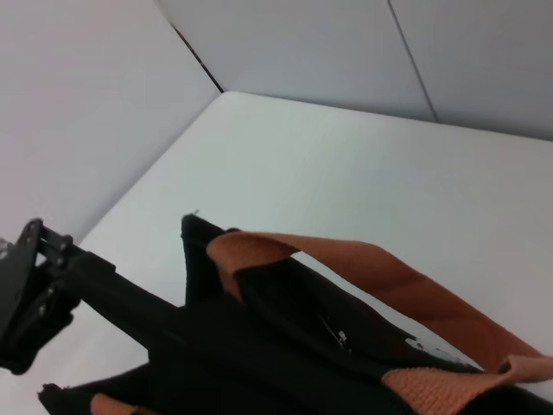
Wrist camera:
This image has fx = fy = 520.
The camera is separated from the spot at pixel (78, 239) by 768 millimeters.
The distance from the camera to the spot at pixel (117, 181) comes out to 786 millimeters.
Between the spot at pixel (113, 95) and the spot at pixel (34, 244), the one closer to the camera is the spot at pixel (34, 244).
